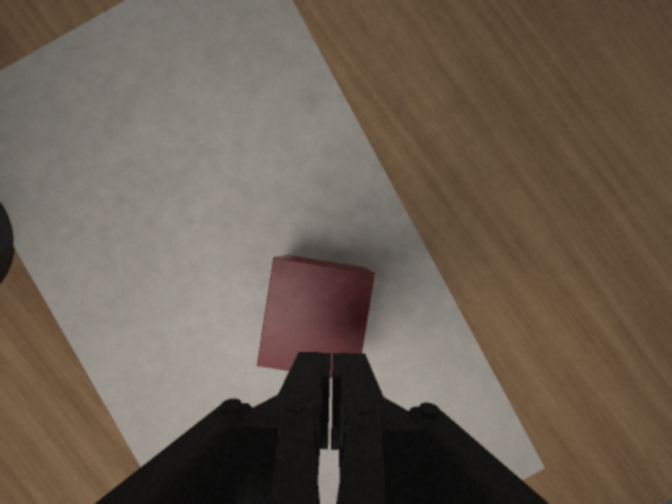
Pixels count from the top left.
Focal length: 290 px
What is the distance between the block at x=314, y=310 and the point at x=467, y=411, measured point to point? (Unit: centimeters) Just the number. 13.3
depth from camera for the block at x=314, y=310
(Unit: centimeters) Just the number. 15.1
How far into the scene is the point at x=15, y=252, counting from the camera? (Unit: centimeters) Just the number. 19.4
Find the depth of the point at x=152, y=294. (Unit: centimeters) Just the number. 19.4
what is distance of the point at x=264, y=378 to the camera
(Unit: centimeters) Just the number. 19.5
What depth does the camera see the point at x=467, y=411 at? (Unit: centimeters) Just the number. 19.6
